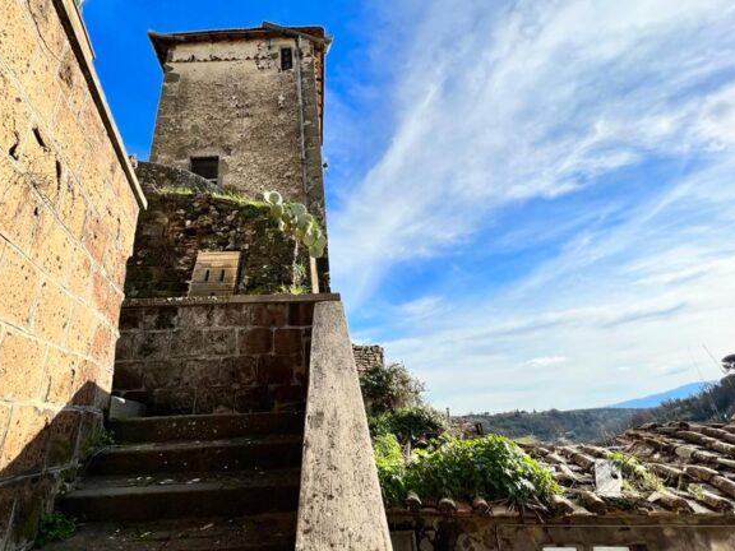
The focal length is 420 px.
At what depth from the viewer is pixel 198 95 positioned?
11.5 meters

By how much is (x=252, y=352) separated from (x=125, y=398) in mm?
1079

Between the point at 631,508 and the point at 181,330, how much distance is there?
4.39m

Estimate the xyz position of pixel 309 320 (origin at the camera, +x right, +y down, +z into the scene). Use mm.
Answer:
(-525, 393, 3588)

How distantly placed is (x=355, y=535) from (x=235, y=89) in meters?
12.7

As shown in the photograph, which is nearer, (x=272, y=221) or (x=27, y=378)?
(x=27, y=378)

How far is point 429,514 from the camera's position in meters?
4.20

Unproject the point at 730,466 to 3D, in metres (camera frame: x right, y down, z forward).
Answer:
(4.12, 2.19, 5.19)

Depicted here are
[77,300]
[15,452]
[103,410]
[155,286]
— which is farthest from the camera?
[155,286]

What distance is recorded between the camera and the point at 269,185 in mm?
10537

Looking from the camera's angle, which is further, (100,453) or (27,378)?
(100,453)

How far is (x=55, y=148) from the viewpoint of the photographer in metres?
1.77

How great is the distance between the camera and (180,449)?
239 cm

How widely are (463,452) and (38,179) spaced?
4533 mm

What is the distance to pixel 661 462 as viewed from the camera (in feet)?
19.3

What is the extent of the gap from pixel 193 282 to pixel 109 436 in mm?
4257

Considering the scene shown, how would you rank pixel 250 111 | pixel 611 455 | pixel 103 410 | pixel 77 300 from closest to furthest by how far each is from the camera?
1. pixel 77 300
2. pixel 103 410
3. pixel 611 455
4. pixel 250 111

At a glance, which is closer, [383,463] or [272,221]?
[383,463]

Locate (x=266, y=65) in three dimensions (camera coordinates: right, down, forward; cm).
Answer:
(-308, -625, 1211)

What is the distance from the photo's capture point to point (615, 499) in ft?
13.5

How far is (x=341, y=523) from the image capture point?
1.27m

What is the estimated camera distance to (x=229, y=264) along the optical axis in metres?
6.74

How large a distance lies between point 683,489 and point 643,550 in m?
0.91
